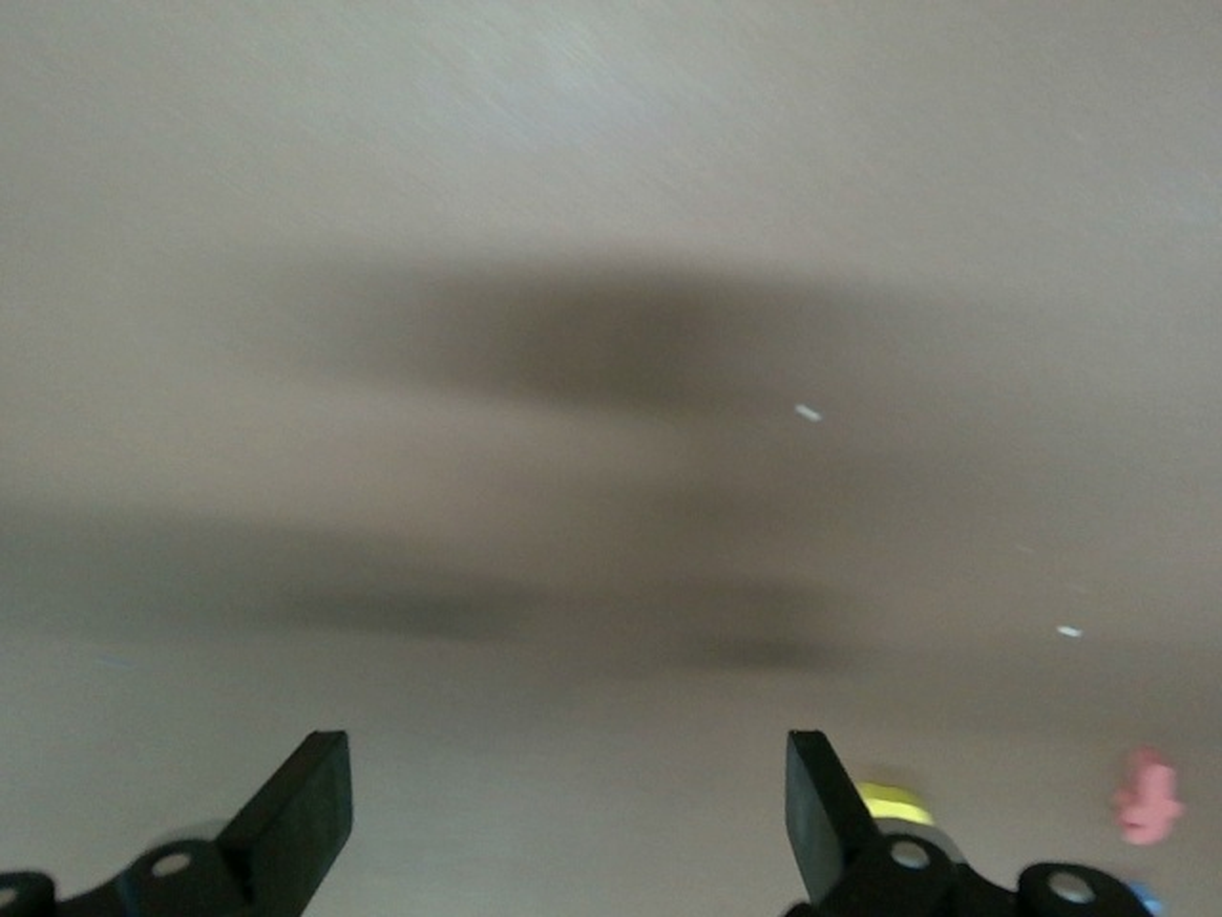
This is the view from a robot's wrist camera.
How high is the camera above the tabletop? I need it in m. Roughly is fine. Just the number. 0.19
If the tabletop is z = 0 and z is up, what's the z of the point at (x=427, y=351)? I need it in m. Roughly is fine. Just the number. 0.00
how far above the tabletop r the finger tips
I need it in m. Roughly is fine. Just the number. 0.06
